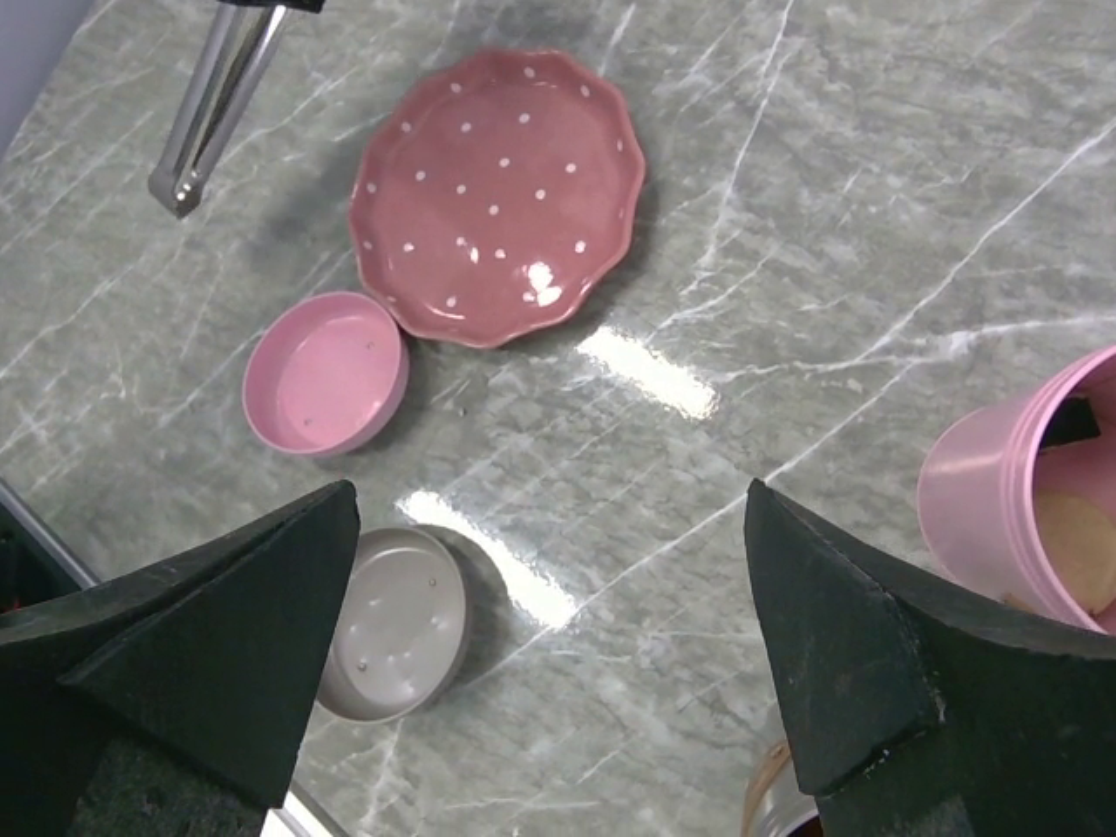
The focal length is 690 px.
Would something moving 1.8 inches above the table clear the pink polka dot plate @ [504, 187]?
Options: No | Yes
Yes
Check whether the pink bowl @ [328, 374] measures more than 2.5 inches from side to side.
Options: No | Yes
Yes
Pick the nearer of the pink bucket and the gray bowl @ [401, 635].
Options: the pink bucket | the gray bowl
the pink bucket
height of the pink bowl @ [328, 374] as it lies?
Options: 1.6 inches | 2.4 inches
1.6 inches
